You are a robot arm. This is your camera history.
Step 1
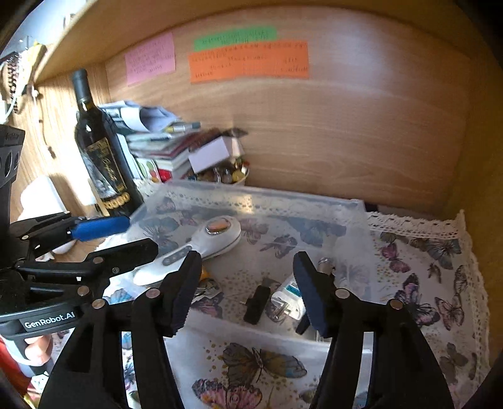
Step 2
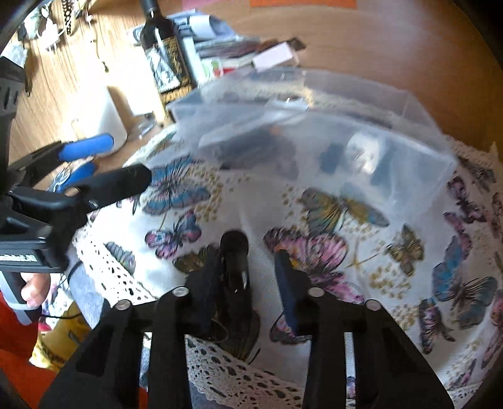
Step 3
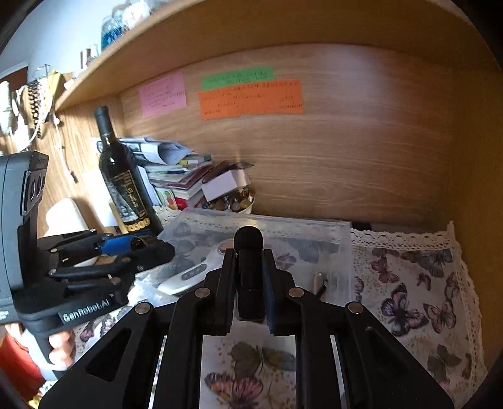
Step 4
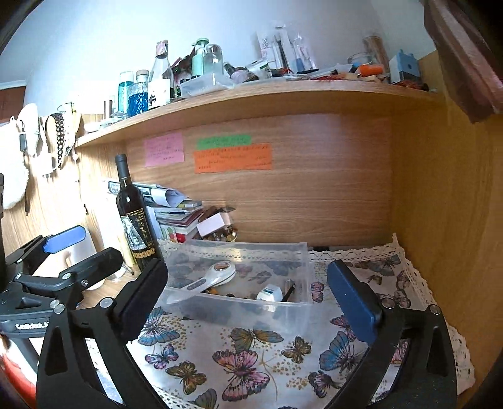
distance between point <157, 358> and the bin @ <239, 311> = 15.0 centimeters
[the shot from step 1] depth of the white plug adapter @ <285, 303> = 16.5 centimeters
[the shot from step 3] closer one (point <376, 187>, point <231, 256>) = point <231, 256>
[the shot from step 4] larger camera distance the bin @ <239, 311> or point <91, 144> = point <91, 144>
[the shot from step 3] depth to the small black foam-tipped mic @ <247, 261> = 11.1 centimeters
